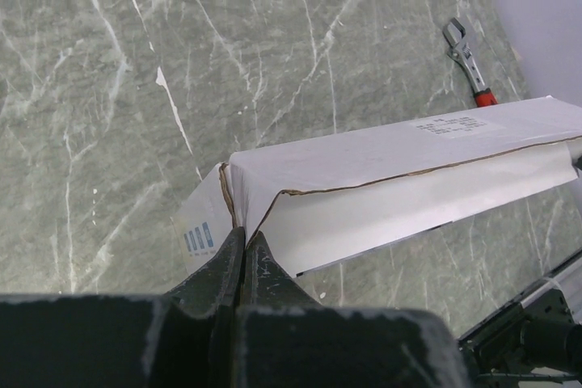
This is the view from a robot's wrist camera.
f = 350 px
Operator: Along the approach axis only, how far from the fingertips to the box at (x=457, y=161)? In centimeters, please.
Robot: 5.3
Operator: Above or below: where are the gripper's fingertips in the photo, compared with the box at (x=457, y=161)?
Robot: below
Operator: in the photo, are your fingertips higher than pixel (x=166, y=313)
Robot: yes
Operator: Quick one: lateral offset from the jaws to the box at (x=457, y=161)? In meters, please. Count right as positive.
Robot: 0.110
